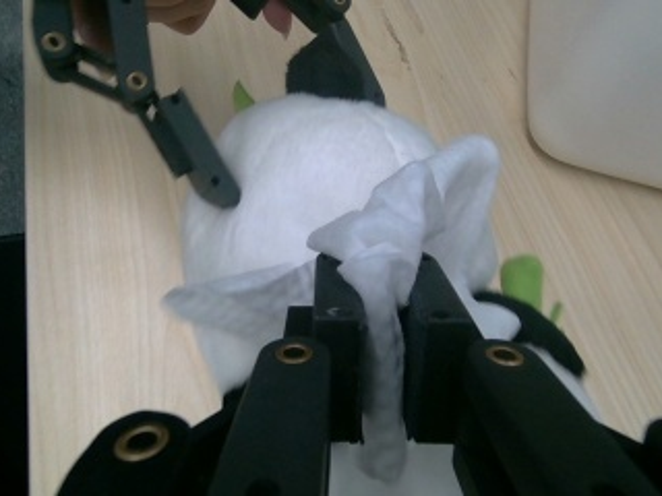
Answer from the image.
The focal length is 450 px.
- nearer item, the surface at 503,389 vs the wet wipe near 406,222: The surface at 503,389
- the surface at 588,381 compared to the surface at 274,73, nearer: The surface at 588,381
- camera-to-surface at 524,182 distance: 30 cm
- the surface at 514,383 ↔ the wet wipe near 406,222 distance: 4 cm
